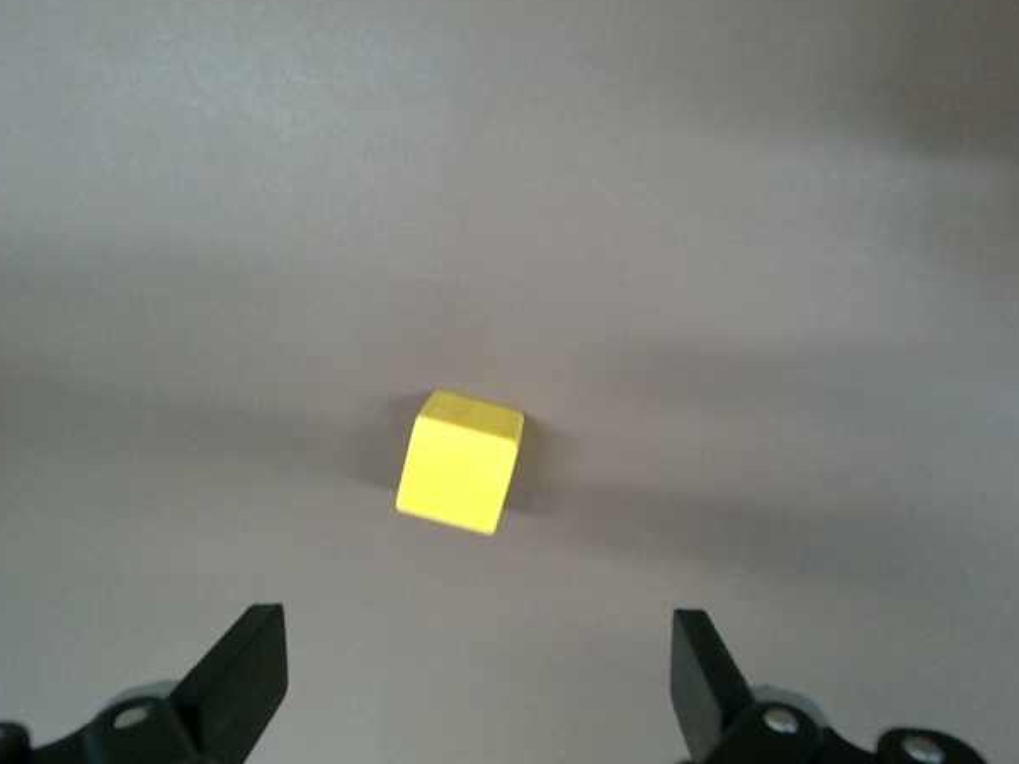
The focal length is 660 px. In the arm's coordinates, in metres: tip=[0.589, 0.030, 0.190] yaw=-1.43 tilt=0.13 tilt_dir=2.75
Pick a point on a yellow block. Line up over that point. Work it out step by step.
Yellow block: at (465, 441)
Spot straight below the gripper: (523, 437)
Error right in the picture: about -0.026 m
Error up in the picture: about 0.002 m
Picture right, in the arm's axes = (cos(yaw), sin(yaw)) = (cos(-1.43), sin(-1.43)) = (0.140, -0.990)
Picture up, in the arm's axes = (-sin(yaw), cos(yaw)) = (0.990, 0.140)
Move = error right * picture right + error up * picture up = -0.026 * (0.140, -0.990) + 0.002 * (0.990, 0.140) = (-0.002, 0.026) m
Target = tip + move = (0.589, 0.030) + (-0.002, 0.026) = (0.587, 0.056) m
Length of the move = sqrt((-0.002)^2 + 0.026^2) = 0.026 m
Lined up before moving (within 0.02 m)? 0.026 >= 0.02, so no
